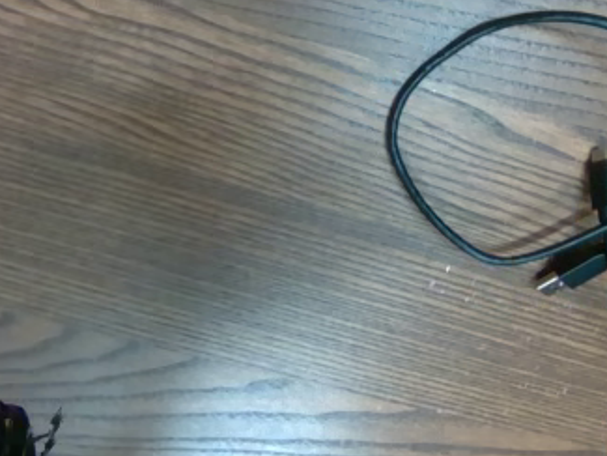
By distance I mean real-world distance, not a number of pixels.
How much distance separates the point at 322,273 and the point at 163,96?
112 mm

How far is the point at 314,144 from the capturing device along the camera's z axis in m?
0.28

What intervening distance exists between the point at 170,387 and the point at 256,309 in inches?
2.45

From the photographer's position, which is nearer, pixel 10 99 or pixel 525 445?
pixel 10 99

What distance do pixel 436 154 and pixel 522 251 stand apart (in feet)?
0.22

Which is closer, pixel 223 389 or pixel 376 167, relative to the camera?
pixel 376 167

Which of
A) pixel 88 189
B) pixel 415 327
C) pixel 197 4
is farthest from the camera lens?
pixel 415 327

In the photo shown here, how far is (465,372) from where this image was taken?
317 millimetres

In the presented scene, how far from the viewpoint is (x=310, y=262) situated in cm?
30.0

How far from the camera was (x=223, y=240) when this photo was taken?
0.973 ft

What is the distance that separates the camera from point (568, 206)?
11.60 inches

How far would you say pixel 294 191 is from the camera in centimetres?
29.1

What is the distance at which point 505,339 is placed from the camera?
0.31 meters

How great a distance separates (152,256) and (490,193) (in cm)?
16.7

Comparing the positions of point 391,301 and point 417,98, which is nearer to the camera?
point 417,98

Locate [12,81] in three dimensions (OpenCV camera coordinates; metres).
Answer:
(-0.130, -0.065, 0.276)

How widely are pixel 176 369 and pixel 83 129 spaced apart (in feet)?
0.41

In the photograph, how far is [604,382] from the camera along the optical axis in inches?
12.60

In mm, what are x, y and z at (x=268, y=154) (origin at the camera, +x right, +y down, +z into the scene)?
(-16, -35, 286)

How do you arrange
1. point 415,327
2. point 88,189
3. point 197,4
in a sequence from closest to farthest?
1. point 197,4
2. point 88,189
3. point 415,327

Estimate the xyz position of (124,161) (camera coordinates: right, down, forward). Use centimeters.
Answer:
(-8.3, -3.1, 28.6)

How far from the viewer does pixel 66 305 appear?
30.4cm

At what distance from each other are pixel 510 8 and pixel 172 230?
18.8 cm
